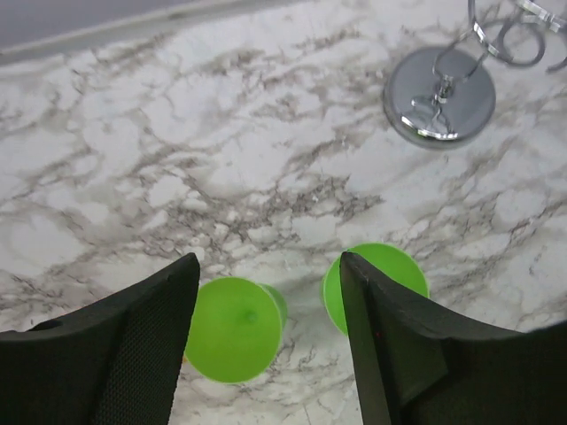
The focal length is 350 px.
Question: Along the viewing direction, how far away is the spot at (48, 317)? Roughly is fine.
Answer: Along the camera's viewing axis, the spot at (48, 317) is 44 cm out.

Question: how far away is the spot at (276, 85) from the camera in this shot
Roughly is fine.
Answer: The spot at (276, 85) sits 49 cm from the camera.

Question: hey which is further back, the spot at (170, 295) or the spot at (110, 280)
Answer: When the spot at (170, 295) and the spot at (110, 280) are compared by camera distance, the farther is the spot at (110, 280).

